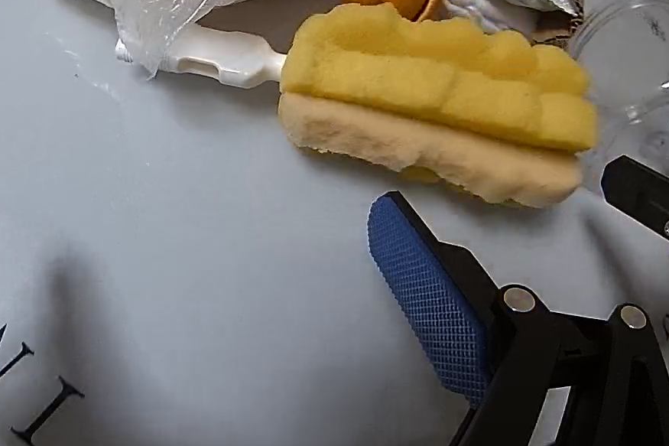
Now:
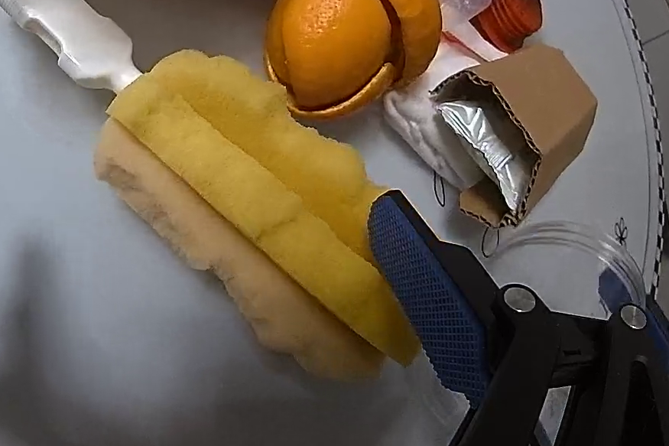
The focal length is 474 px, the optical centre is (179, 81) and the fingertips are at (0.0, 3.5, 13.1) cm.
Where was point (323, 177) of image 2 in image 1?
[457, 43]
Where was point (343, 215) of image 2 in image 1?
[487, 60]
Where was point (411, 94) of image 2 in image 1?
out of view
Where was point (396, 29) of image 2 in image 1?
out of view
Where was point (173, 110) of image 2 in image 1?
[329, 55]
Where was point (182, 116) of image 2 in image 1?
[338, 56]
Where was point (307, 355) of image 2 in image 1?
[524, 187]
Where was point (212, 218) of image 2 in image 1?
[399, 119]
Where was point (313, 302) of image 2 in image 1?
[501, 140]
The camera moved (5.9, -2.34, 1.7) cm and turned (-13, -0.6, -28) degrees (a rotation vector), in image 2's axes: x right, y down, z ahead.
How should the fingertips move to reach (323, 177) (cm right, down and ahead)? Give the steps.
Match in image 1: (457, 43)
Lens distortion: too large to triangulate
Estimated depth: about 12.9 cm
Right of the camera: about 4.1 cm
Down from the camera: about 2.8 cm
From the fingertips = (right, down, depth) - fingertips = (4.1, 2.8, 12.9) - (0.0, 3.5, 13.1) = (4.1, -0.7, -0.2) cm
Would closing now pinch that exact spot? maybe
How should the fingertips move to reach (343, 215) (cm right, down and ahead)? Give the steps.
Match in image 1: (487, 60)
Lens distortion: too large to triangulate
Estimated depth: about 12.6 cm
Right of the camera: about 4.7 cm
Down from the camera: about 3.8 cm
From the fingertips = (right, down, depth) - fingertips = (4.7, 3.8, 12.6) - (0.0, 3.5, 13.1) = (4.7, 0.3, -0.5) cm
Would closing now pinch that exact spot? maybe
